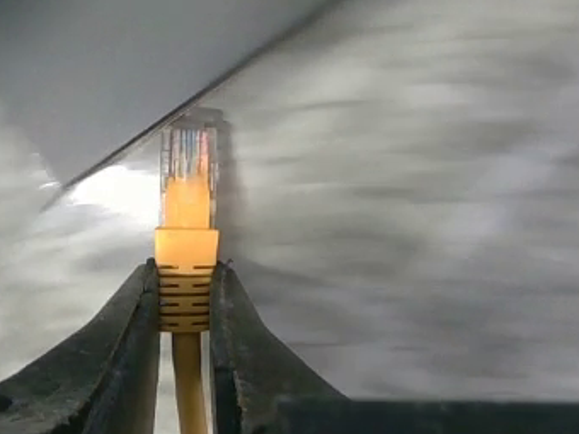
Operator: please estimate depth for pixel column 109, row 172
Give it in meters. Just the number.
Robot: 0.149
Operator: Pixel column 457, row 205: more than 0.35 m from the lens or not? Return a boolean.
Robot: False
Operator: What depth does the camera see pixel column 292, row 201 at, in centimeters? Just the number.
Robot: 14.6
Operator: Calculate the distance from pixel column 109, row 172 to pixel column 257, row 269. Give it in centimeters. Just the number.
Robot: 4.0
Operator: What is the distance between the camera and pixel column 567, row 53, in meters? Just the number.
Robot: 0.133
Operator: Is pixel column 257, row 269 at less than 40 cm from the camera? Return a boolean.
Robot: True
